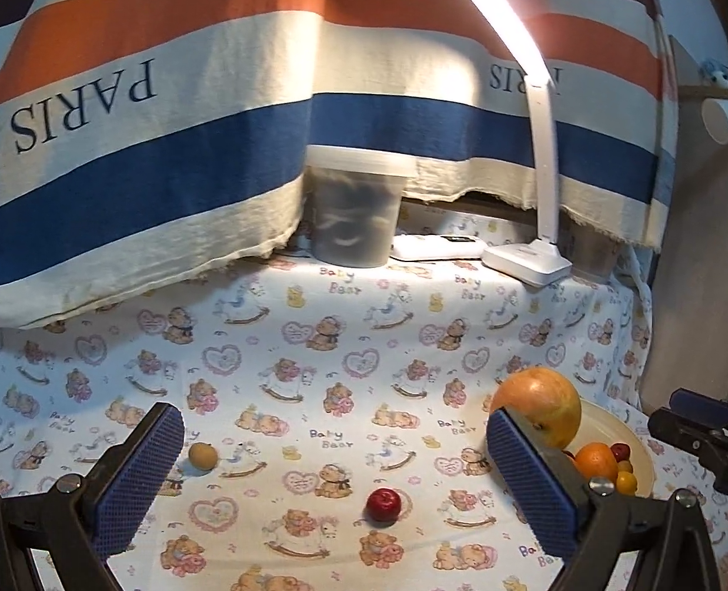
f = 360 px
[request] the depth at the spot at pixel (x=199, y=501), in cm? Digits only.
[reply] 21.3
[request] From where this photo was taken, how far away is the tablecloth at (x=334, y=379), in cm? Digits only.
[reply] 34.4
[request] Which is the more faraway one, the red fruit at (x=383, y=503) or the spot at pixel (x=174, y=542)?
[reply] red fruit at (x=383, y=503)
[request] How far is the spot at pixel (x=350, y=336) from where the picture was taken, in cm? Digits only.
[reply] 33.2
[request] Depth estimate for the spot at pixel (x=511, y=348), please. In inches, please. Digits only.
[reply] 15.6
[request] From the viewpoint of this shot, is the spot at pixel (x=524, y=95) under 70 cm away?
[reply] Yes
